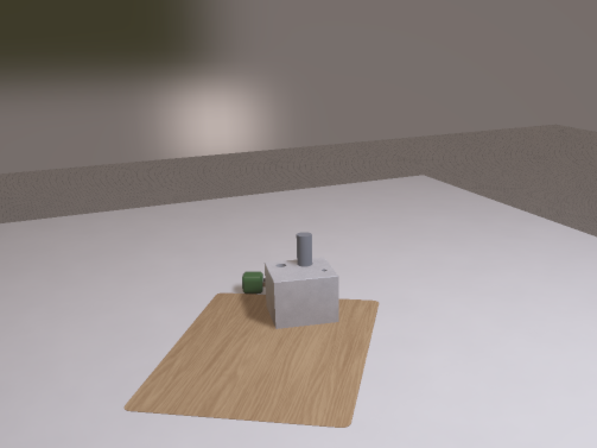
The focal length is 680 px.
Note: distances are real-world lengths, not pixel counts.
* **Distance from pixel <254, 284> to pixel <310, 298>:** 114 mm
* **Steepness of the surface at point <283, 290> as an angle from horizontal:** 90 degrees
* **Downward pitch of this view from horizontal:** 16 degrees
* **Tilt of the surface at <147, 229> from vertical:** 90 degrees
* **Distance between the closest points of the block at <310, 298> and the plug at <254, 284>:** 36 mm
